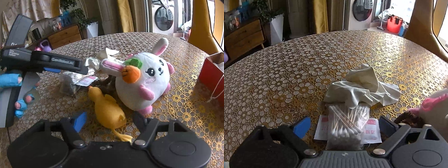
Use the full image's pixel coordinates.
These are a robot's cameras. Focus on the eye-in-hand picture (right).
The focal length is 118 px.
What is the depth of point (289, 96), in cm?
20.6
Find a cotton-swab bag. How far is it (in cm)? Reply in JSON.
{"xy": [346, 126], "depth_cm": 13.9}
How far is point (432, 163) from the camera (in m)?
0.04
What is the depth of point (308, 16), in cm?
120.1
